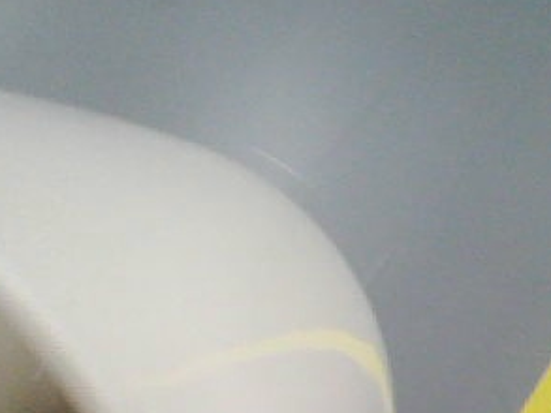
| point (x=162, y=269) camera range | 9.5 centimeters. |
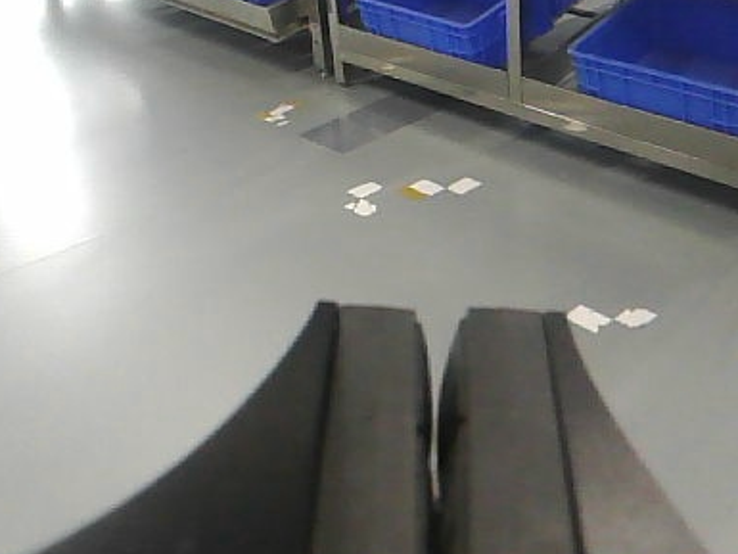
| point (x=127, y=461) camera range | 140.5 centimeters. |
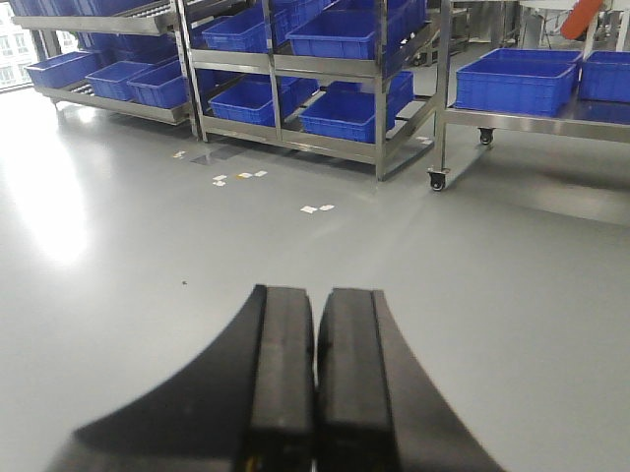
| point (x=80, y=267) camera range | 182.2 centimeters. |
